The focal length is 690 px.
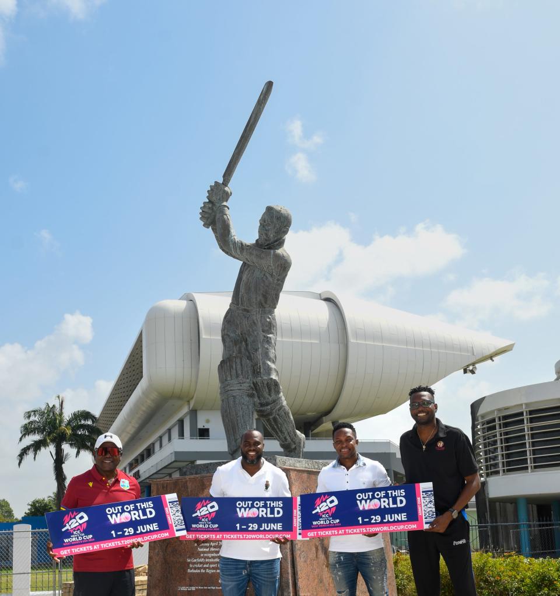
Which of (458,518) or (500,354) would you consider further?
(500,354)

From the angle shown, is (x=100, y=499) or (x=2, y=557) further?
(x=2, y=557)

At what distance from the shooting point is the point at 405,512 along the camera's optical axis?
4879 mm

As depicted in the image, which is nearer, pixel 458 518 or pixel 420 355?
pixel 458 518

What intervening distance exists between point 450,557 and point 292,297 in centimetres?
4577

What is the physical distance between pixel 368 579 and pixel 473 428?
3261cm

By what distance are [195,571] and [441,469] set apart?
3.06 meters

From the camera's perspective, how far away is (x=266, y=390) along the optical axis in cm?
766

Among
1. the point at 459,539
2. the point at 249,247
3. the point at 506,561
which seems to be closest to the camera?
the point at 459,539

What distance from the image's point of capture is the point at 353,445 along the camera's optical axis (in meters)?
5.02

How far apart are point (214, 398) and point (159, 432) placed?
41.0 feet

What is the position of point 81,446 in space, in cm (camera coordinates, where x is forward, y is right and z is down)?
(4966, -1428, 1068)

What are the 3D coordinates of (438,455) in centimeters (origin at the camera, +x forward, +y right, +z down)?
(494, 114, 113)

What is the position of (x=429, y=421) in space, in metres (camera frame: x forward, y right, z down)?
(5.00, 1.08, 0.90)

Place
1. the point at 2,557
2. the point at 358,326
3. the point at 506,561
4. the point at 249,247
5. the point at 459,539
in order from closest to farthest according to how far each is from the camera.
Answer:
the point at 459,539
the point at 249,247
the point at 506,561
the point at 2,557
the point at 358,326

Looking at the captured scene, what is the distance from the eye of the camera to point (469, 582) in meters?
4.85

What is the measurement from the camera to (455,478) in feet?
16.2

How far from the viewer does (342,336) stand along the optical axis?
1919 inches

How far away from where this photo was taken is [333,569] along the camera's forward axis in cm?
486

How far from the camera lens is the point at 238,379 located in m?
7.69

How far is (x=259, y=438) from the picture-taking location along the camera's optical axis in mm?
4957

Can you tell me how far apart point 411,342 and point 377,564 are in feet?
153

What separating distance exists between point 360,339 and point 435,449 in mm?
43690
